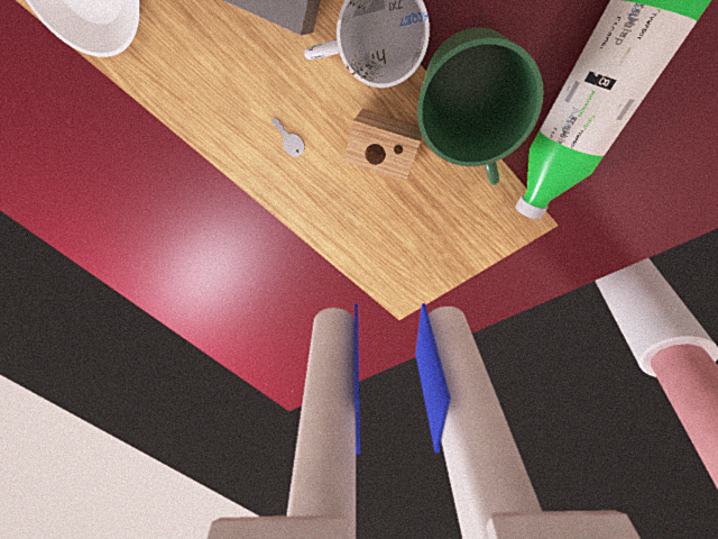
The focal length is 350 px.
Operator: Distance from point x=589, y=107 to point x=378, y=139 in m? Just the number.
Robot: 0.187
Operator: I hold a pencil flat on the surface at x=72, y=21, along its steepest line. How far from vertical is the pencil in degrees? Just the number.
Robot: 61
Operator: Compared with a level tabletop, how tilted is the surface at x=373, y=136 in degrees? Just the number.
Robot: 0
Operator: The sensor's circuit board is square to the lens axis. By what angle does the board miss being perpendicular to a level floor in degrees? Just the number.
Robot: 51
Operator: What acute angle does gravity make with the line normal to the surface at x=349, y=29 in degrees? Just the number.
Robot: 86
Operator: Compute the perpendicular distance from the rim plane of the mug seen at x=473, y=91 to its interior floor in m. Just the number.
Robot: 0.112
